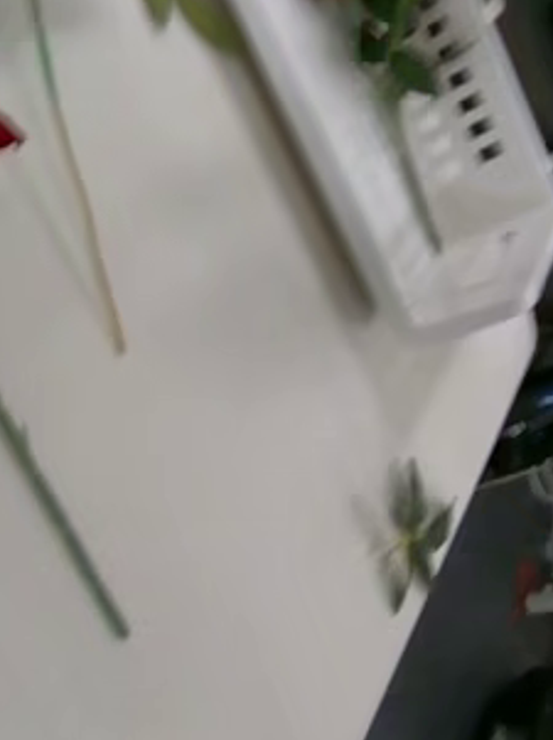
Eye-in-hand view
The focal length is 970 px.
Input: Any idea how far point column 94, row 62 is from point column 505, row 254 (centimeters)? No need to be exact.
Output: 44 cm
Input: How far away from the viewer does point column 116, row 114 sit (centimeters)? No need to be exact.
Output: 59 cm
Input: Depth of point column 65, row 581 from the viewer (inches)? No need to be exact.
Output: 18 in
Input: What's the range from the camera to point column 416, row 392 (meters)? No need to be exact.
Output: 0.85 m
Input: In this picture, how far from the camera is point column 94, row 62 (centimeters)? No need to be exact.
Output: 58 cm
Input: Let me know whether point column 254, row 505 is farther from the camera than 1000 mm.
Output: no
